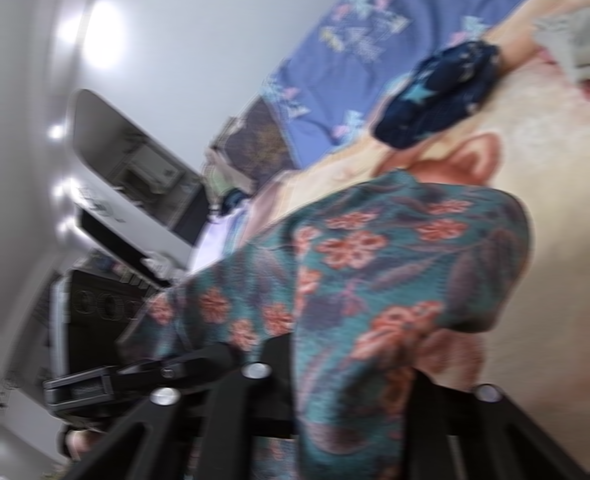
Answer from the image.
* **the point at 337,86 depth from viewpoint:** 113 centimetres
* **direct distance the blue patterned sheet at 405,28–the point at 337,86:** 38 centimetres
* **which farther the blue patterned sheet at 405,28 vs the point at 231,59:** the point at 231,59
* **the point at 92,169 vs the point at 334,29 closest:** the point at 334,29
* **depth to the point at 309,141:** 126 centimetres
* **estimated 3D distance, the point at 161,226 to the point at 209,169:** 165 centimetres
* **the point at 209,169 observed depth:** 186 centimetres
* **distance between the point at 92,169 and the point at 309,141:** 327 centimetres
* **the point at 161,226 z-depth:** 317 centimetres
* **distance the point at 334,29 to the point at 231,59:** 68 centimetres
